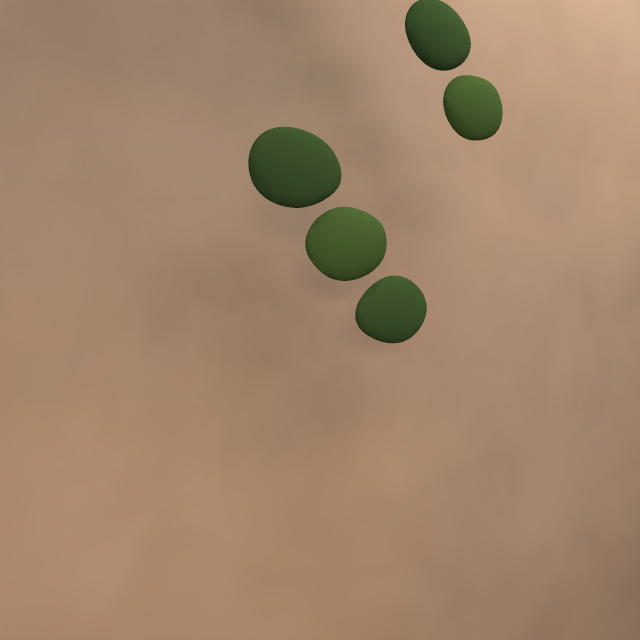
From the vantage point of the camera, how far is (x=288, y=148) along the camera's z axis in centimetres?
50.0

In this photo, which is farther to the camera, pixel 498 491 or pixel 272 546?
pixel 498 491

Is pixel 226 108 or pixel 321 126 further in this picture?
pixel 321 126

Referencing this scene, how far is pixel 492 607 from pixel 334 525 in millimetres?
479

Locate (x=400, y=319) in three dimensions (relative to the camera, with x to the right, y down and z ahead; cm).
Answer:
(10.4, -0.1, 59.0)

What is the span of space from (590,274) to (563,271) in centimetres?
10.7

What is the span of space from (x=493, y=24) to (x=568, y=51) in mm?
243

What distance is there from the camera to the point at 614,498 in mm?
1179

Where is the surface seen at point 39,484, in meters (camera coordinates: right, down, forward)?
(-0.325, 0.191, 0.528)

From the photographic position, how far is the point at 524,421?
976 mm

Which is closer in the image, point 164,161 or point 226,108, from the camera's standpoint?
point 164,161

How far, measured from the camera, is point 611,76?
1081mm

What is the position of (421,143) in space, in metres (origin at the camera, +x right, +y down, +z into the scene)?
(0.177, -0.308, 0.795)

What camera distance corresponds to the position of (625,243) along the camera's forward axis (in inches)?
45.18

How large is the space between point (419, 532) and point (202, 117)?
77.5 centimetres

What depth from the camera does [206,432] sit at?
2.052 feet

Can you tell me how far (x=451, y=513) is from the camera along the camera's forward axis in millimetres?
876

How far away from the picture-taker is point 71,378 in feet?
1.77

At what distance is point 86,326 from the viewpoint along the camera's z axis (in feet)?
1.79

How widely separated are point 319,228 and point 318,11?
0.39 metres

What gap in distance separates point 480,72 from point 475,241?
0.32 m

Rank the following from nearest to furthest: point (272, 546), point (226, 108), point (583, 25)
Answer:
point (226, 108), point (272, 546), point (583, 25)

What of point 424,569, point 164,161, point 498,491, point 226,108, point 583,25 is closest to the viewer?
point 164,161
